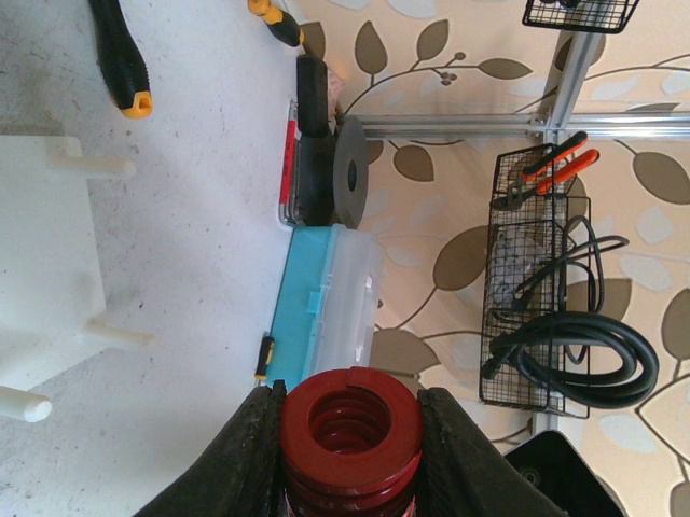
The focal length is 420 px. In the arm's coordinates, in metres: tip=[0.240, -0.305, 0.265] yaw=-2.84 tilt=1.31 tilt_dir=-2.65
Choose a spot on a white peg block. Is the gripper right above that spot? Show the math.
White peg block: pixel (43, 269)
Where the gripper would land: (354, 411)
Error right in the picture ≈ 0.119 m (as if seen from straight overhead; perspective puts the point's pixel left of the landing spot)
Error up in the picture ≈ -0.016 m (as if seen from straight overhead; perspective puts the point's pixel above the landing spot)
Picture right, in the arm's axes = (cos(yaw), sin(yaw)) = (cos(-2.84), sin(-2.84)) = (-0.955, -0.297)
Picture up, in the arm's axes = (-sin(yaw), cos(yaw)) = (0.297, -0.955)
Move = error right * picture right + error up * picture up = 0.119 * (-0.955, -0.297) + (-0.016) * (0.297, -0.955) = (-0.118, -0.020) m
Target = tip + move = (0.240, -0.305) + (-0.118, -0.020) = (0.122, -0.325) m
Distance to move = sqrt((-0.118)^2 + (-0.020)^2) = 0.120 m
Lined up (within 0.02 m)? 0.120 >= 0.02, so no
